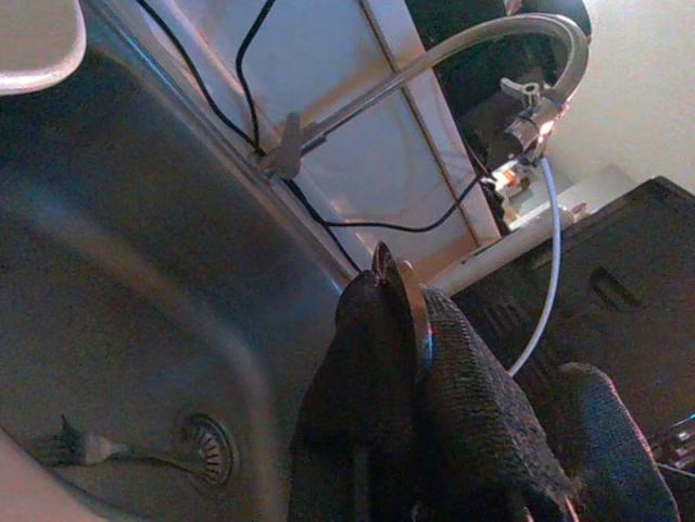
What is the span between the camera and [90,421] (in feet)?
1.25

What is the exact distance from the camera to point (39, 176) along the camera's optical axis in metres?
0.39

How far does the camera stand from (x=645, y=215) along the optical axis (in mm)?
567

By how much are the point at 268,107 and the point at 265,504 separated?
46.7cm

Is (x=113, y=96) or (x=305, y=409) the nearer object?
(x=305, y=409)

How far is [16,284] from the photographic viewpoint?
1.207 ft

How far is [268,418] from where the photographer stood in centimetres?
57.3

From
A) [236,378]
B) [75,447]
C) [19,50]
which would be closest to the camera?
[19,50]

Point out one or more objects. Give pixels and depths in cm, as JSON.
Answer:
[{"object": "fork", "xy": [81, 447], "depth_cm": 36.4}, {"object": "drain", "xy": [205, 447], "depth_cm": 49.6}, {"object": "curved tap", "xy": [468, 39], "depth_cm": 45.5}]

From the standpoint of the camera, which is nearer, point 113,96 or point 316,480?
point 316,480

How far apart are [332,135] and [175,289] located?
0.28 m

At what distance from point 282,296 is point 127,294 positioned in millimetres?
191

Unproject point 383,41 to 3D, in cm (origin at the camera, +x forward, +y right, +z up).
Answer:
(49.2, 3.7, 25.1)

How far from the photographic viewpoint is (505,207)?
2.622 feet

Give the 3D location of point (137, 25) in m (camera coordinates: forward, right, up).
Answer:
(0.411, -0.203, 0.226)

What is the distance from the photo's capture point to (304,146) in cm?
49.7

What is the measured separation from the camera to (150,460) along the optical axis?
16.56 inches

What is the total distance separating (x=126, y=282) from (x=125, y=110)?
0.19 meters
